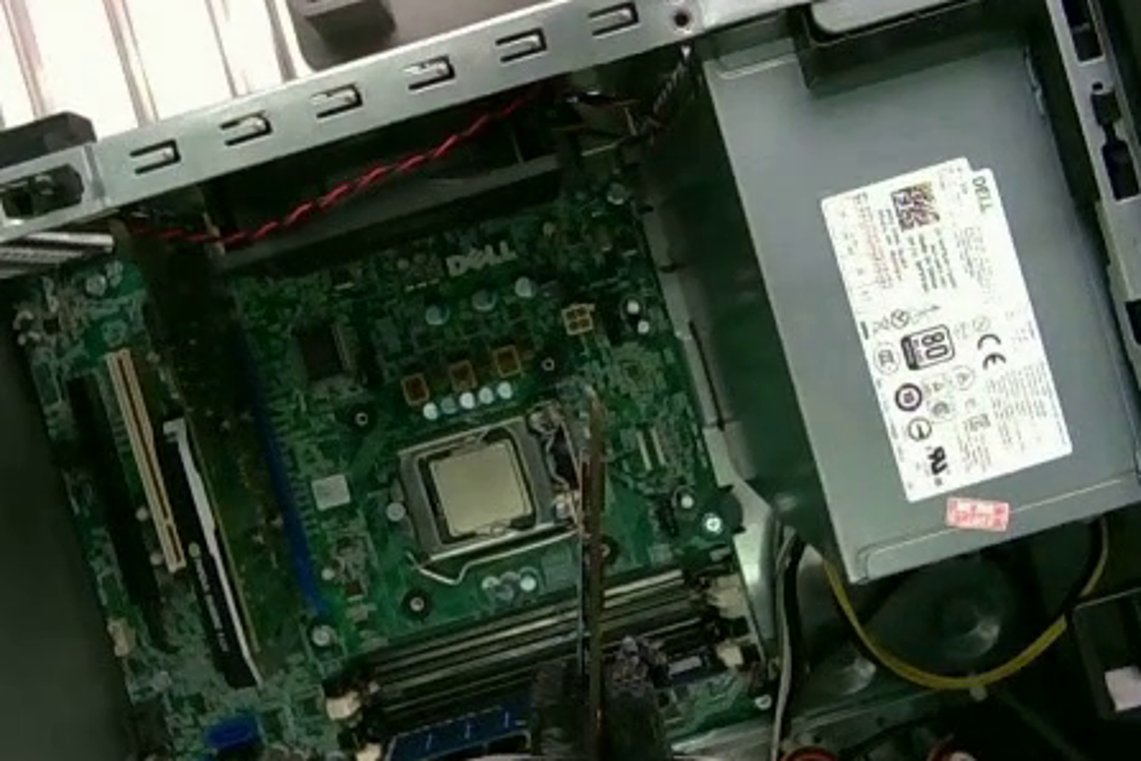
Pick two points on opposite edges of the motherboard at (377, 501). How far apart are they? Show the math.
Physical span ≈ 24.2 cm
Edges: (89, 557), (703, 439)
Apparent span = √((703 - 89)² + (557 - 439)²) = 625 px
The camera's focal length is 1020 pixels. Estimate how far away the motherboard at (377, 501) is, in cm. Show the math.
Distance = focal length · physical span / apparent span = 1020 · 24.2 / 625 = 39.5 cm
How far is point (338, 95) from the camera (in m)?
0.232
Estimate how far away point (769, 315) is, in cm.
25.2
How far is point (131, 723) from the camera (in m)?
0.387
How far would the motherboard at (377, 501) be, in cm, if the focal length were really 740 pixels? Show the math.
Distance = focal length · physical span / apparent span = 740 · 24.2 / 625 = 28.7 cm
